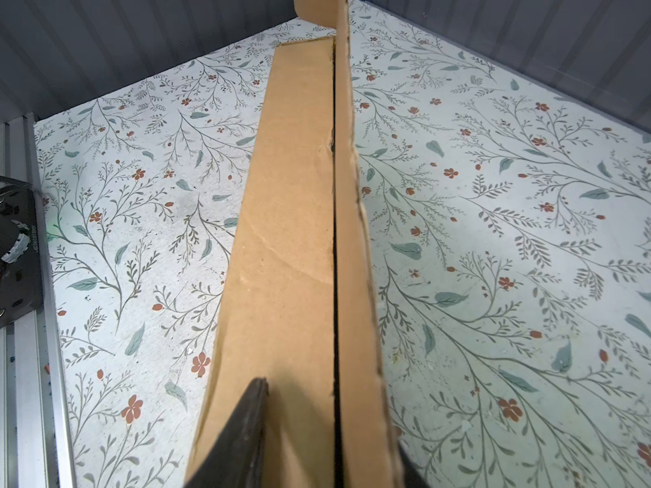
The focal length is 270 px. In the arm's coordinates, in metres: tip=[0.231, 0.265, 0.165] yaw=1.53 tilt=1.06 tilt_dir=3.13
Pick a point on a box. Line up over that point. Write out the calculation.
Box: pixel (296, 310)
Going straight down, the gripper lands at: (305, 394)
Offset right in the picture ~ -0.004 m
Offset up in the picture ~ 0.028 m
Picture right, in the arm's axes = (cos(yaw), sin(yaw)) = (cos(1.53), sin(1.53)) = (0.041, 0.999)
Picture up, in the arm's axes = (-sin(yaw), cos(yaw)) = (-0.999, 0.041)
Move = offset right * picture right + offset up * picture up = -0.004 * (0.041, 0.999) + 0.028 * (-0.999, 0.041) = (-0.028, -0.003) m
New position = tip + move = (0.231, 0.265) + (-0.028, -0.003) = (0.203, 0.262) m
Length of the move = sqrt((-0.028)**2 + (-0.003)**2) = 0.028 m
Already lined up (within 0.02 m)? 0.028 >= 0.02, so no
